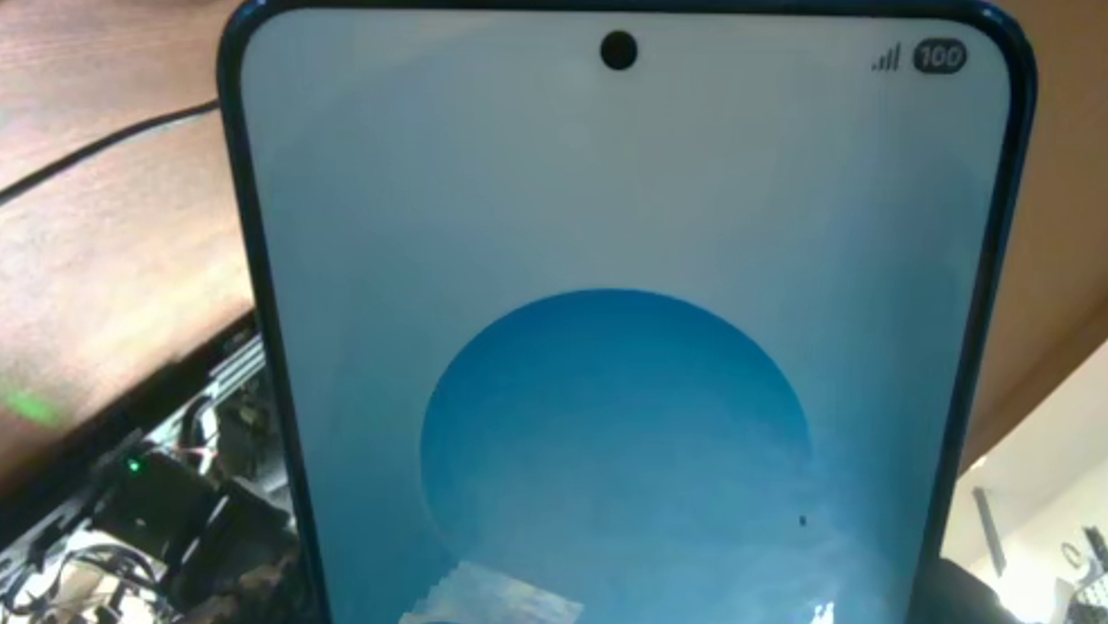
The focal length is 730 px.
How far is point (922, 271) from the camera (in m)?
0.07
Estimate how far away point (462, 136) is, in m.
0.07
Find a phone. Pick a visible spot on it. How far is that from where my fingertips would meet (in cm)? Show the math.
Where the fingertips would meet: at (631, 593), depth ≈ 9.5 cm
Phone: at (624, 208), depth ≈ 7.4 cm
Forward = object depth − fingertip depth = 7.4 − 9.5 = -2.1 cm
Right of the fingertips ≈ 0.0 cm
Down from the fingertips ≈ -4.6 cm
Straight-line distance = √(forward² + right² + down²) = √((-2.1)² + 0.0² + (-4.6)²) = 5.1 cm
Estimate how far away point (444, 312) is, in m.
0.08
